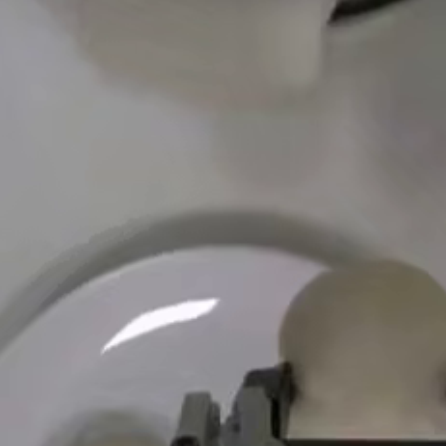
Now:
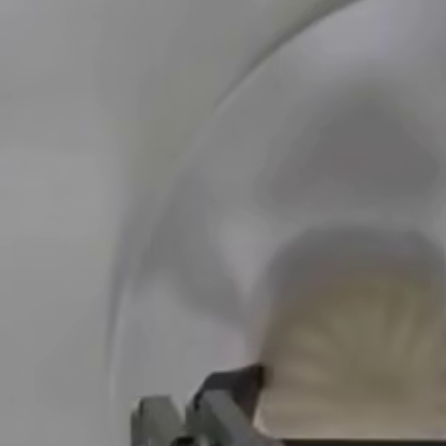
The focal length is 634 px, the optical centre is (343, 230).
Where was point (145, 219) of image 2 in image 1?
out of view
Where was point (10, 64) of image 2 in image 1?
out of view
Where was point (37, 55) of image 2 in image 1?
out of view
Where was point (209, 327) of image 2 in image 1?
out of view
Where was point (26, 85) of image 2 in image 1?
out of view
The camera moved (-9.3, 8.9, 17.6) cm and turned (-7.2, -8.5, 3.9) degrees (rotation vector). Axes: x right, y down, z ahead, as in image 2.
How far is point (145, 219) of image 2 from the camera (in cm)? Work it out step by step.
Match in image 1: out of view, so can't triangulate
Depth ≈ 25.5 cm
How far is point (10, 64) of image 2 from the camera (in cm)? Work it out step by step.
Match in image 1: out of view, so can't triangulate
Depth ≈ 25.0 cm
